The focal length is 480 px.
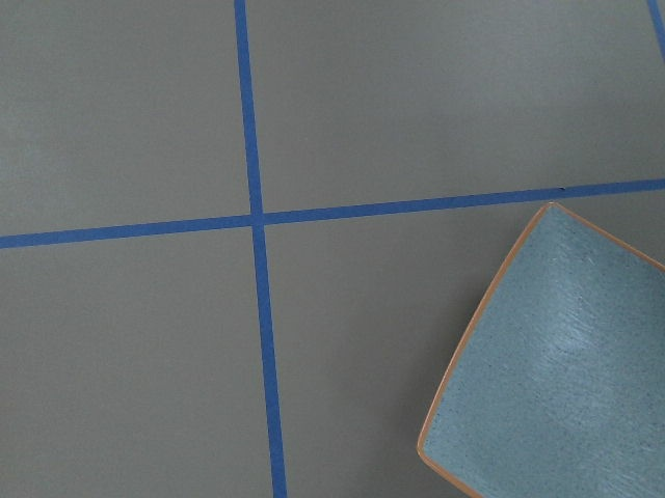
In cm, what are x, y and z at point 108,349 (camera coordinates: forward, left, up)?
(37.4, 17.4, -7.6)

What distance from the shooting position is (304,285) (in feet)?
1.292

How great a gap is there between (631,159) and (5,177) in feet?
1.778

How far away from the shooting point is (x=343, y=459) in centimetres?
36.9

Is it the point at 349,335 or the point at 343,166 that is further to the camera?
the point at 343,166

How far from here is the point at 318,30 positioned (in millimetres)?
442

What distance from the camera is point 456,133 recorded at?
0.430 m

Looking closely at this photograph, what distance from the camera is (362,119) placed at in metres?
0.427

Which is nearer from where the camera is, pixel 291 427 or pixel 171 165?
pixel 291 427

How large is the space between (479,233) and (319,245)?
0.137 metres

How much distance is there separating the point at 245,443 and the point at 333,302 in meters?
0.127

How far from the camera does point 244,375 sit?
1.236ft

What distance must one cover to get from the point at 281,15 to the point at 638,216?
0.369 m

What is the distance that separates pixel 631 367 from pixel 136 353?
14.57 inches

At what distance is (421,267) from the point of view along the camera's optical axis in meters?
0.403

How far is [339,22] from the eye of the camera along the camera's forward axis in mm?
445

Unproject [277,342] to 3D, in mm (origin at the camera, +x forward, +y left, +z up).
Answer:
(383, 43, -73)

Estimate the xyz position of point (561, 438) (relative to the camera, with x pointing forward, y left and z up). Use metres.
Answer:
(0.338, -0.161, -0.132)

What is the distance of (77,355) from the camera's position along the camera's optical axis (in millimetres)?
372

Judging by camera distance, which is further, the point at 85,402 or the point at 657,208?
the point at 657,208

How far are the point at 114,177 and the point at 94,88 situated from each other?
85 millimetres

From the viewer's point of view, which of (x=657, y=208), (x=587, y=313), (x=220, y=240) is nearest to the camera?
(x=587, y=313)

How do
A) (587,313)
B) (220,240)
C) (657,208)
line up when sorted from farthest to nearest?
(657,208) > (220,240) > (587,313)
